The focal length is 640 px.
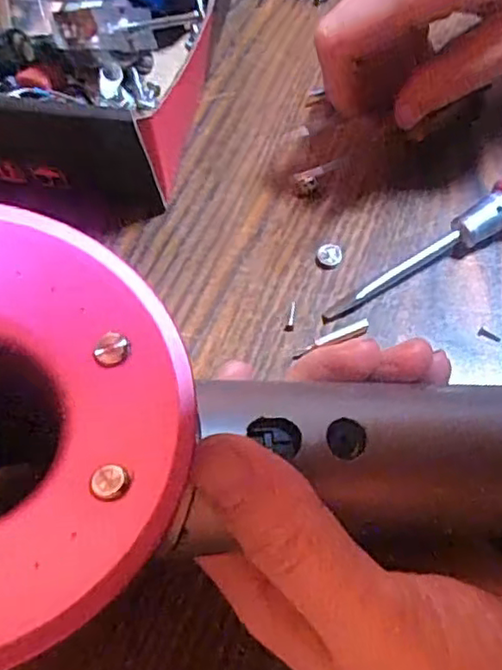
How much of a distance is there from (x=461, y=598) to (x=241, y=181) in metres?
0.181

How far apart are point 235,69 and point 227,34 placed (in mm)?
22

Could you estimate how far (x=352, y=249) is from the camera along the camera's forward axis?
0.239m

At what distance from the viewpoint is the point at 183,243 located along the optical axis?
0.244 metres

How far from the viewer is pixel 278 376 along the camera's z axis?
0.218 metres

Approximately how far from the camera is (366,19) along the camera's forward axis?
19.7cm

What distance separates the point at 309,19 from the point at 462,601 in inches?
10.55

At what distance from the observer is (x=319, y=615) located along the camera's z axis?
0.376 feet

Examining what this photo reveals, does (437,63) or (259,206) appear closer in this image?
(437,63)

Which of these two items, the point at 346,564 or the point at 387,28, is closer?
the point at 346,564

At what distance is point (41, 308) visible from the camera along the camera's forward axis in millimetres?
119

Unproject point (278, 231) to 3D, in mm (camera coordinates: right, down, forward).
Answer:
(11, -39, 244)

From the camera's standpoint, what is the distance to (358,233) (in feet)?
0.793

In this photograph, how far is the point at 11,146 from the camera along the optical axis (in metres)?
0.231

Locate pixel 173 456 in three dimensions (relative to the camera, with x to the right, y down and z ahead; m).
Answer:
(-0.013, 0.021, 0.110)

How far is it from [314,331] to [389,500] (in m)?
0.091

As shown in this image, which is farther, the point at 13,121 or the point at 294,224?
the point at 294,224

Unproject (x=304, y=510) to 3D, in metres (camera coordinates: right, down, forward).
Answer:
(0.010, 0.033, 0.118)

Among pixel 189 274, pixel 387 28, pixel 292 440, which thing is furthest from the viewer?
pixel 189 274

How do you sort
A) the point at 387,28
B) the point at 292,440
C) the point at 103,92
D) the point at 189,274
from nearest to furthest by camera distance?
the point at 292,440, the point at 387,28, the point at 189,274, the point at 103,92

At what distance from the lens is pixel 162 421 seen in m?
0.112

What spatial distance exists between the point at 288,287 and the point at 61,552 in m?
0.147

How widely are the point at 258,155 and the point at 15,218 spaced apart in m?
0.157
